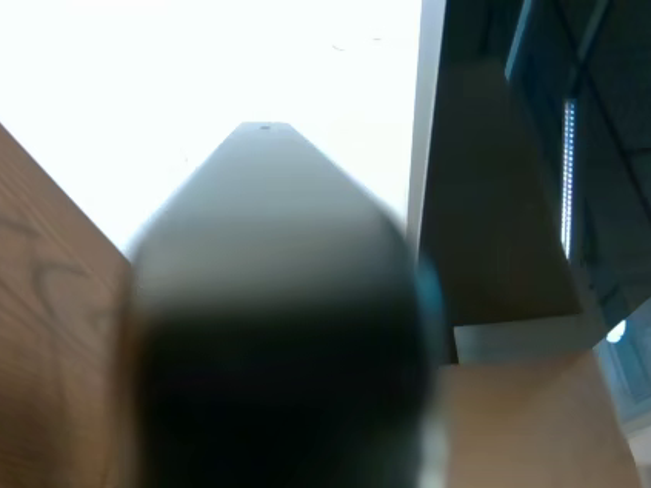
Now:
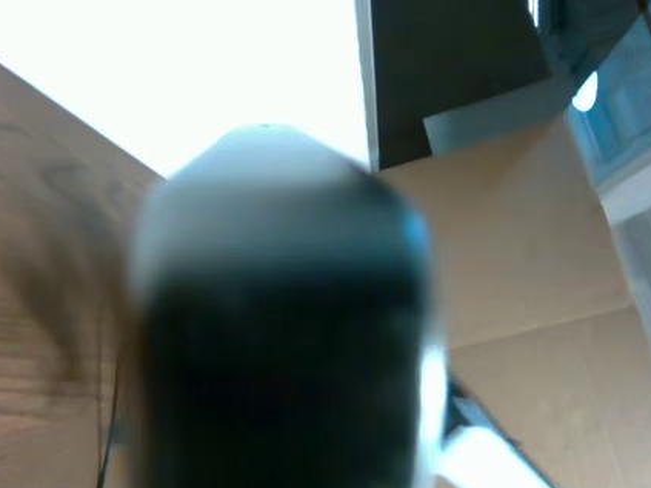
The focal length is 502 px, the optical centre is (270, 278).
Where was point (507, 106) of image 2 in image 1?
[538, 332]
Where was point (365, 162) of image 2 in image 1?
hidden
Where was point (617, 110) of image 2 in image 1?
[647, 348]
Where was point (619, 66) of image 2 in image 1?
[650, 309]
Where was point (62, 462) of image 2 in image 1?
out of view
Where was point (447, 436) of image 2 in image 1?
out of view
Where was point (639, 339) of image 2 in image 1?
out of view
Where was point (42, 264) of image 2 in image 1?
[63, 403]
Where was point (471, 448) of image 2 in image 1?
out of view
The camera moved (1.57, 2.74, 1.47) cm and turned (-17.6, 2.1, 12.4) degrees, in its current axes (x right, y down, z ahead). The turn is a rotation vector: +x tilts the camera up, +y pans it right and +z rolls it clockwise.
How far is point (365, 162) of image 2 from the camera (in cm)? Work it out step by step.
Match in image 1: hidden, so can't triangulate
Depth ≈ 105.5 cm
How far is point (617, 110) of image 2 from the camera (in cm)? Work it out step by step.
Match in image 1: (647, 348)
Lens distortion: small
Without the rotation = (647, 348) rotated by (17.6, -2.1, -12.4) degrees = (619, 112)
Shift in x = 619 − 617 = 2 px, too small to triangulate
Depth ≈ 307.8 cm
